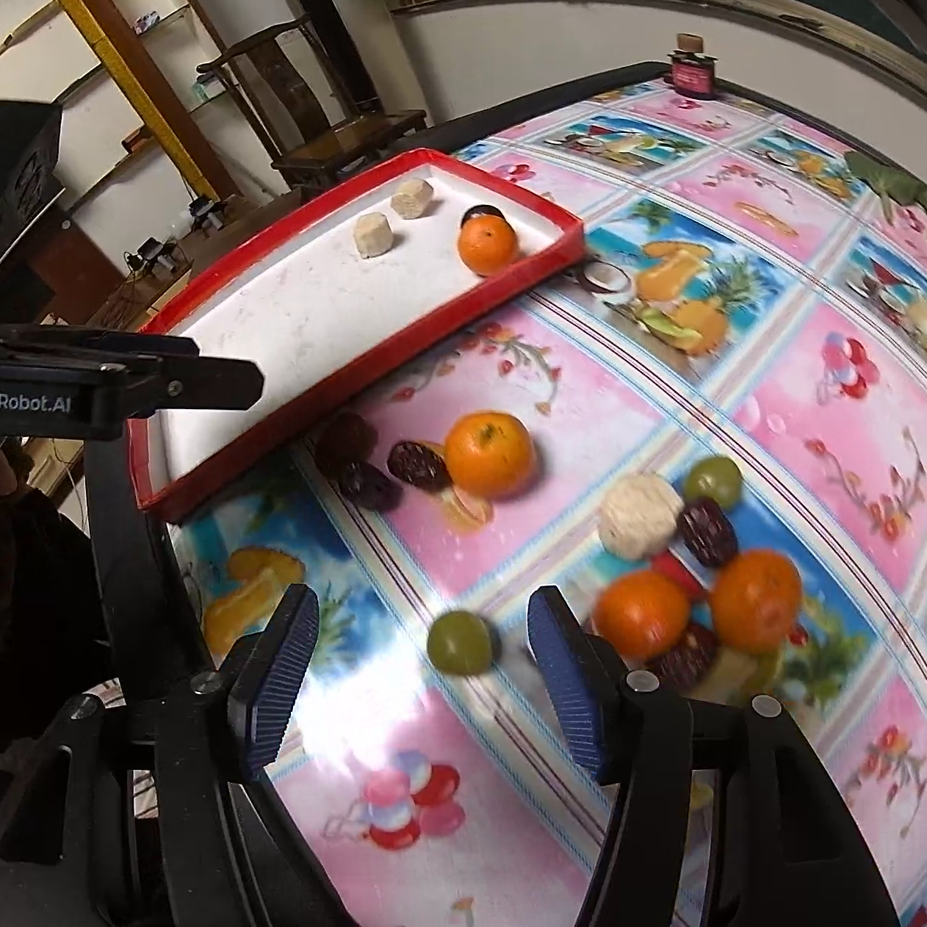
Which direction should a lid resting on the pale ball be shifted in the image to cover the dark wrinkled fruit @ (416, 466) instead, left or right?
A) left
B) right
A)
If you traced a finger across the picture starting from its right side, would it hit the pale ball after the orange @ (488, 454)?
A) yes
B) no
B)
